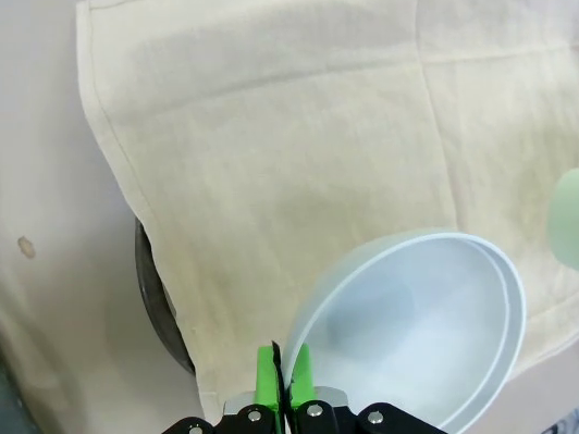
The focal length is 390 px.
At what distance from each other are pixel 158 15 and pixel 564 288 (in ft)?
1.320

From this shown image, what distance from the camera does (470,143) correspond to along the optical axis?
0.852 ft

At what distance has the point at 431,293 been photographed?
0.160 m

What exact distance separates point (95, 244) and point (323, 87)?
163 millimetres

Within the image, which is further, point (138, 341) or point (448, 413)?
point (138, 341)

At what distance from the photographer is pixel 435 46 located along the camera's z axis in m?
0.239

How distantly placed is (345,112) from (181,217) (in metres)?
0.115

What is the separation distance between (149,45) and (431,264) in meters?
0.183

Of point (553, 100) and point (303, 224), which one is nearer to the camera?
point (303, 224)

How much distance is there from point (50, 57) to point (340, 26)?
0.171 m

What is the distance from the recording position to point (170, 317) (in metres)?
0.224

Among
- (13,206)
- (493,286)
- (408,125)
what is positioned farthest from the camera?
(408,125)

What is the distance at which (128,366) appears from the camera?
22.9 centimetres

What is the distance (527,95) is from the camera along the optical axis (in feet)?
0.884

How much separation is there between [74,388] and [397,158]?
264 mm

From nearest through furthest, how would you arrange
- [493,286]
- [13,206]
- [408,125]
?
[493,286], [13,206], [408,125]

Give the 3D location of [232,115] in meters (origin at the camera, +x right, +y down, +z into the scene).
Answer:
(-0.031, -0.057, 0.214)

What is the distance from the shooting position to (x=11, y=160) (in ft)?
0.619

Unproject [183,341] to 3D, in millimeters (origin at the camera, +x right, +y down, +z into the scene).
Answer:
(-64, 75, 226)

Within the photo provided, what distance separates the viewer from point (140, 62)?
196 millimetres

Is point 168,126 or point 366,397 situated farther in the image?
point 168,126

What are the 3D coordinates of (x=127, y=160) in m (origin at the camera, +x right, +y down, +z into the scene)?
(-0.090, -0.032, 0.206)

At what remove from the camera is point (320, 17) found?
0.210 metres
